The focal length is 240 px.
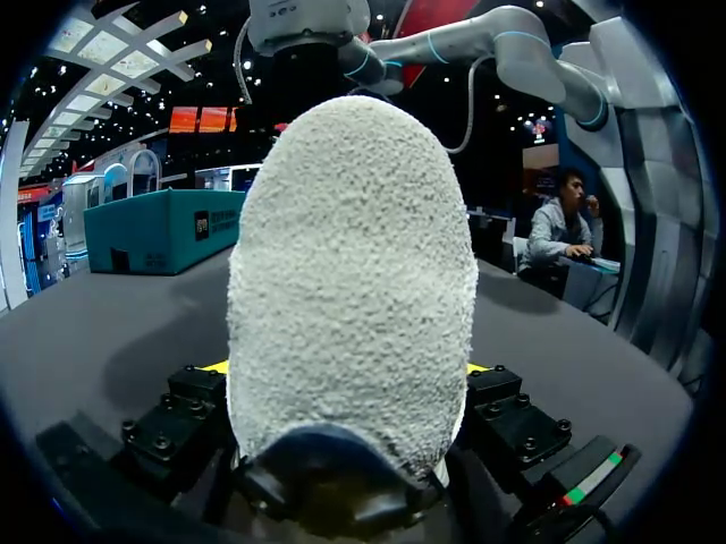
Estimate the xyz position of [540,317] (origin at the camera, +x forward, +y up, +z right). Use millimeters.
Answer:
(222, -56, 223)

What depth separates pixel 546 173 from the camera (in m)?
3.160

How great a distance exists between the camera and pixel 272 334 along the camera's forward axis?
5.1cm

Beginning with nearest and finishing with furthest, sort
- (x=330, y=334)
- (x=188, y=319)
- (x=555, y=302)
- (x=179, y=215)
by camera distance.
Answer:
(x=330, y=334) → (x=188, y=319) → (x=555, y=302) → (x=179, y=215)

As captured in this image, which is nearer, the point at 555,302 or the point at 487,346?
the point at 487,346

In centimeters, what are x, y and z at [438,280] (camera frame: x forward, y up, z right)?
(5.3, -0.2, 1.9)

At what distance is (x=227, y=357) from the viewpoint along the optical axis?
0.152 metres

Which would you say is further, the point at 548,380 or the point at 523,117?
the point at 523,117

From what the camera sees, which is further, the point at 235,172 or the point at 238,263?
the point at 235,172

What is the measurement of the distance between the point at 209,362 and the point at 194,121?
627.7cm

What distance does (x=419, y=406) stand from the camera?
4.9 cm

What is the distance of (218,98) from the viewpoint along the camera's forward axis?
3.806 metres

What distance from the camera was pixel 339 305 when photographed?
0.165 feet

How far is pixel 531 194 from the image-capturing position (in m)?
3.526

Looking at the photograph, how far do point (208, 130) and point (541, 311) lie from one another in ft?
20.370

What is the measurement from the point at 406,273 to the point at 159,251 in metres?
0.415

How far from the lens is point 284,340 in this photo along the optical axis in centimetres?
5.0

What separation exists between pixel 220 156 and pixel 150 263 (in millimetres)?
5548

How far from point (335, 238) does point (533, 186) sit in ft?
16.740

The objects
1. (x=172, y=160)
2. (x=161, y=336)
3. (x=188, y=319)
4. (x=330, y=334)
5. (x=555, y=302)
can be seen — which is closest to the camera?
(x=330, y=334)

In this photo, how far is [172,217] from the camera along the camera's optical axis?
0.295m

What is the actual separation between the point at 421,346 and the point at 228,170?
5.813m

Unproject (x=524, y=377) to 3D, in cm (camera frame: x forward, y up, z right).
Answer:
(13.1, -7.9, 12.5)
